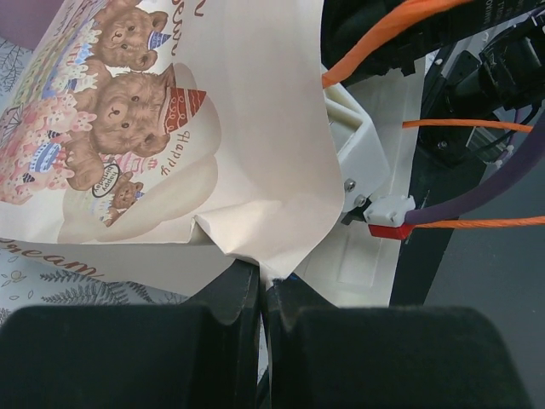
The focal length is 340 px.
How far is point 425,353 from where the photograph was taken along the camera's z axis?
0.101 feet

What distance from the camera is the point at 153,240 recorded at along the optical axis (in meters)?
0.151

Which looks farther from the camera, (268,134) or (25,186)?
(25,186)

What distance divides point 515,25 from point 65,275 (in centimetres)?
52.8

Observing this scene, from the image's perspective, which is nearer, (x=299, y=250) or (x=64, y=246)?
(x=299, y=250)

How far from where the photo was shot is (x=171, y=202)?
6.15 inches

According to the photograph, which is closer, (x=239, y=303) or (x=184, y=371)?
(x=184, y=371)

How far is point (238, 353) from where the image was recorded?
5.0cm

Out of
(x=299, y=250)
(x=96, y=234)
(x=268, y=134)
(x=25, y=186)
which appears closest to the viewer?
(x=299, y=250)

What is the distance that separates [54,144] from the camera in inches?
7.65

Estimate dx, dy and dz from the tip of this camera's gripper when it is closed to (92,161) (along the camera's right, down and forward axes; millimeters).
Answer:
(-94, -43, 33)

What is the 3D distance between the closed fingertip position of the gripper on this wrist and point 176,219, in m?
0.041

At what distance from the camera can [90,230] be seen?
0.169 metres

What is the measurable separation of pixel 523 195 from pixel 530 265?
4.11 inches

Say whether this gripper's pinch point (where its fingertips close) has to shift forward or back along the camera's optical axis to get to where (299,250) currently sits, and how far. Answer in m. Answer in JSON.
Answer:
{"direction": "back", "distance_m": 0.037}

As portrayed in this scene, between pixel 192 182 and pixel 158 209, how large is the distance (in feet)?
0.068

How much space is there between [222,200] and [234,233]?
2.7 cm

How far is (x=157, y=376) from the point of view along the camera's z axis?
0.029 metres

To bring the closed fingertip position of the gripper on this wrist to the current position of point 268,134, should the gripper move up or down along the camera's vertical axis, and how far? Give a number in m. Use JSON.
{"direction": "up", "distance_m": 0.047}

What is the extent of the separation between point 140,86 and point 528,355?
54.8 cm

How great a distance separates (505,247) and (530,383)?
0.173m

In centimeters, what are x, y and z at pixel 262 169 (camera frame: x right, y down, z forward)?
(-0.1, -1.5, 13.6)

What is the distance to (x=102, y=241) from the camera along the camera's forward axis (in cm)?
16.4

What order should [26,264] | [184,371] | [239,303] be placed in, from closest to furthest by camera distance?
[184,371], [239,303], [26,264]

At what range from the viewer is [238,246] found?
11.5 centimetres

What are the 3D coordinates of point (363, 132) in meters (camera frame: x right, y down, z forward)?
(0.040, -0.030, 0.135)

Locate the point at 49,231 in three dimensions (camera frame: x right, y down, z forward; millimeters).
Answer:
(-116, 13, 178)
